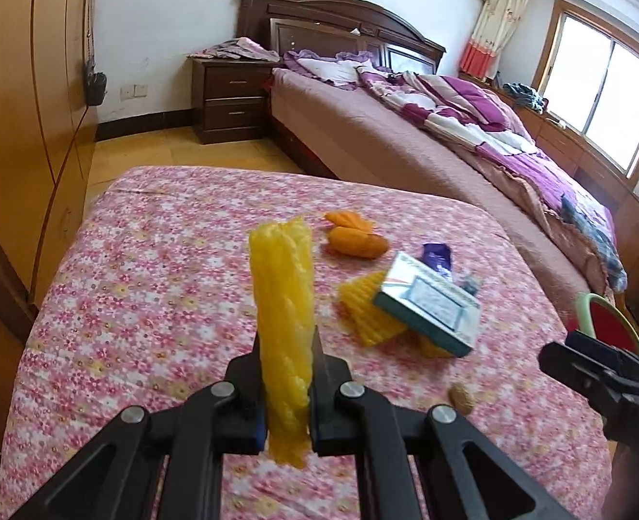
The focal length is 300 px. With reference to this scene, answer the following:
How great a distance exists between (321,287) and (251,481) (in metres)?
0.163

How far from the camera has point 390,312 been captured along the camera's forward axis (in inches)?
8.54

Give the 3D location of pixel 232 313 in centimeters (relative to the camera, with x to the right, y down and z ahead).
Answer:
(-6.5, 4.0, 21.3)

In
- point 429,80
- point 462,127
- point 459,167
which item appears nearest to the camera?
point 459,167

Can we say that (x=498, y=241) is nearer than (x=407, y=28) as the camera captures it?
Yes

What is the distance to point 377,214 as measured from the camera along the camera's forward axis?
0.351 metres

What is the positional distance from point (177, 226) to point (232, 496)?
0.239m

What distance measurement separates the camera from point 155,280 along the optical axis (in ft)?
0.707

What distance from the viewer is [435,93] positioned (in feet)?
4.884

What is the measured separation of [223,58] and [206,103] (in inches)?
11.20

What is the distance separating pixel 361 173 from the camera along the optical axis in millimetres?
1139

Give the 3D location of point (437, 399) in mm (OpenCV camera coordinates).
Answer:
(92, 105, 197)

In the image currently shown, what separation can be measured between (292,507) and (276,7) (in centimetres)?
222.4

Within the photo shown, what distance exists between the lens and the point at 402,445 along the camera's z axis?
0.056 metres

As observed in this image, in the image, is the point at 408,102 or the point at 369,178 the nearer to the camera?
the point at 369,178

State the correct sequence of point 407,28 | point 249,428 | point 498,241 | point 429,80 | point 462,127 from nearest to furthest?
point 249,428 < point 498,241 < point 462,127 < point 429,80 < point 407,28

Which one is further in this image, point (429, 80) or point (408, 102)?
point (429, 80)

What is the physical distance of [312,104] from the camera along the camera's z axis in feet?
4.190

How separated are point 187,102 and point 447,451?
2101 mm

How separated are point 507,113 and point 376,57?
1.151m

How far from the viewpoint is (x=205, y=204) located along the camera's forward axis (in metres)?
0.298

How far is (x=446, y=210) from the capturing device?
0.409 metres

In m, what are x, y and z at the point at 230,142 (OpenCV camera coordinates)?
(-0.531, -0.714, 1.643)
